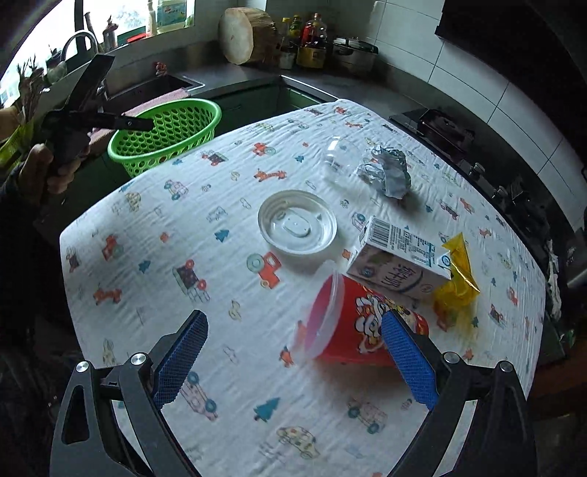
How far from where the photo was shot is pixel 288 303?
23.5 centimetres

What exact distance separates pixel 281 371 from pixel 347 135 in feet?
1.474

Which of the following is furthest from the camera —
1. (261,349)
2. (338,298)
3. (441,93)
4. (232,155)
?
(441,93)

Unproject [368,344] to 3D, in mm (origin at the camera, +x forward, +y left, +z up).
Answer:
(155, -58, -72)

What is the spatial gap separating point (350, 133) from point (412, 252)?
0.348m

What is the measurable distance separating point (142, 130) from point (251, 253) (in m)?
0.224

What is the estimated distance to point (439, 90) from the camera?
66.0 centimetres

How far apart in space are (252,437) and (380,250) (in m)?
0.222

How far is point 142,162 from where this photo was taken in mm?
345

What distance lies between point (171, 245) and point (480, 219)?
22.44 inches

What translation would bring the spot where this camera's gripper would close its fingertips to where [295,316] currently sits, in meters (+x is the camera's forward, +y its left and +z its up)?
(0.099, -0.002, -0.033)

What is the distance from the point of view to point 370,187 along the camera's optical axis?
34.6 cm

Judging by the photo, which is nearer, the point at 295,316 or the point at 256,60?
the point at 295,316

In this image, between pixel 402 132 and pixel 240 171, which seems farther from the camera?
pixel 402 132

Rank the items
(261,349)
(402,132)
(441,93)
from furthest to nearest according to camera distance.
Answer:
(441,93) > (402,132) > (261,349)

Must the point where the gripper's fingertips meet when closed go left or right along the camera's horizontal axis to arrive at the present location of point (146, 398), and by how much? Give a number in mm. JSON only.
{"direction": "left", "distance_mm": 47}

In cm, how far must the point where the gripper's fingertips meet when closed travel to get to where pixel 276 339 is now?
10.1

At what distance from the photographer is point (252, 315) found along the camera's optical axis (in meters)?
0.224

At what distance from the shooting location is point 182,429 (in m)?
0.149

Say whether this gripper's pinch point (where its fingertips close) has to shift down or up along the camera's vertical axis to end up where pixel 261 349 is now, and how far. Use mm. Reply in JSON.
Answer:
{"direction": "down", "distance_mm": 62}

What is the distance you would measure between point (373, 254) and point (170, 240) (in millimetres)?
239

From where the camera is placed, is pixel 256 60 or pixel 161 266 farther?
pixel 256 60

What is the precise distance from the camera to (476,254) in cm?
30.5

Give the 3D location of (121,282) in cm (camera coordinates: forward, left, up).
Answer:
(21.7, 21.0, -4.0)

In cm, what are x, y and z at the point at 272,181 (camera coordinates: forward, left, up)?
(32.6, 3.0, 10.3)

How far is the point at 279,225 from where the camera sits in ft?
0.920

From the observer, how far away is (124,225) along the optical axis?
0.843 ft
